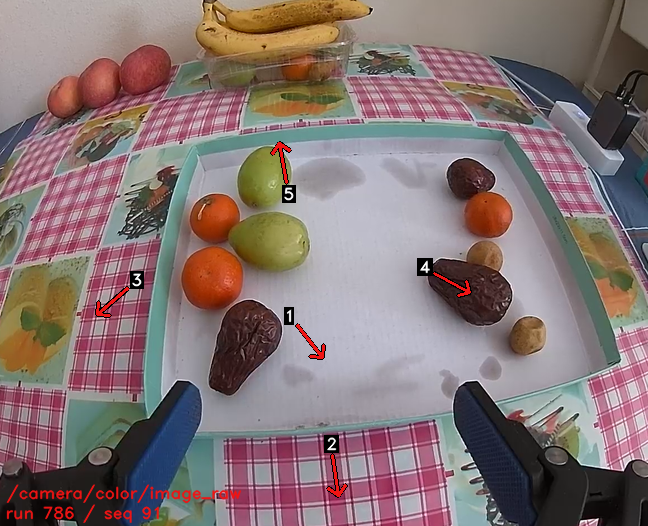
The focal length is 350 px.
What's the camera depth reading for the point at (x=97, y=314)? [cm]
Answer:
21.5 cm
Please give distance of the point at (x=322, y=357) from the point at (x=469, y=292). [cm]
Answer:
9.5 cm
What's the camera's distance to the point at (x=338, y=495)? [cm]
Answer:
15.2 cm
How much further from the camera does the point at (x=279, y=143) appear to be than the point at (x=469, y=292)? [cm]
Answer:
9.4 cm
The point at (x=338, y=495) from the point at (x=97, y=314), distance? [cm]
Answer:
20.8 cm
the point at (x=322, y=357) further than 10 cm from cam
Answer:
Yes
